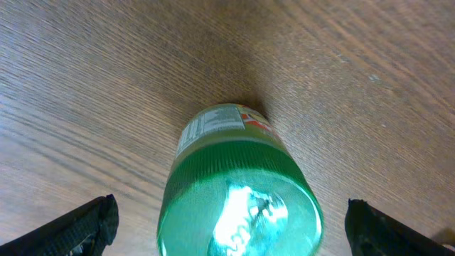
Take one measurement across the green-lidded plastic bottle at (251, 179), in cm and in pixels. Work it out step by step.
True size ~ 5.6 cm
Edges: (168, 179), (304, 179)
Apparent size = 304 - 168 = 136 px
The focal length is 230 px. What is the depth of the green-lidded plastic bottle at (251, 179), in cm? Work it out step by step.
Depth = focal length * true size / apparent size = 230 * 5.6 / 136 = 9.5 cm
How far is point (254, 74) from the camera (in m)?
0.15
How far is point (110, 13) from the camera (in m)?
0.13
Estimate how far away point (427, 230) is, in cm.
21.3
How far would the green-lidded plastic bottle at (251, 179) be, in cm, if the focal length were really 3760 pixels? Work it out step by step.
Depth = focal length * true size / apparent size = 3760 * 5.6 / 136 = 154.8 cm
